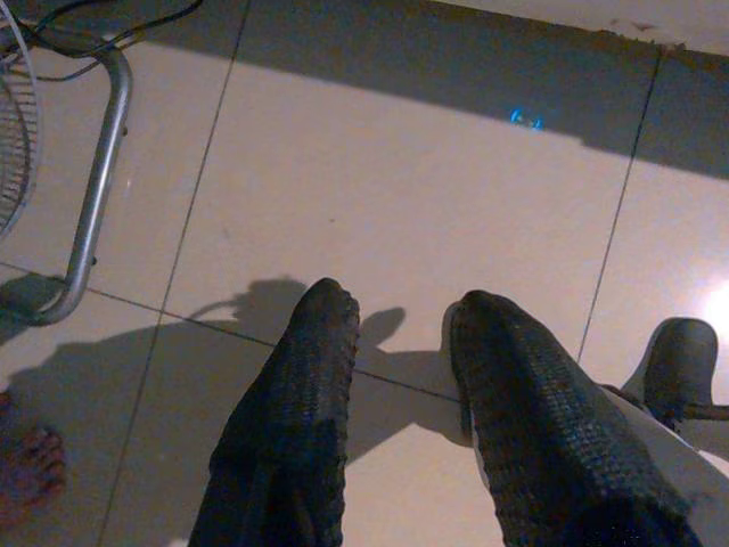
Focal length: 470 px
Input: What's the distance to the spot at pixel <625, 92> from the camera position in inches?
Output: 23.0 inches.
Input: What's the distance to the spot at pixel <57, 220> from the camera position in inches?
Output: 26.0 inches.
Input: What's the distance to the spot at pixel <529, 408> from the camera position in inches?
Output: 2.6 inches.
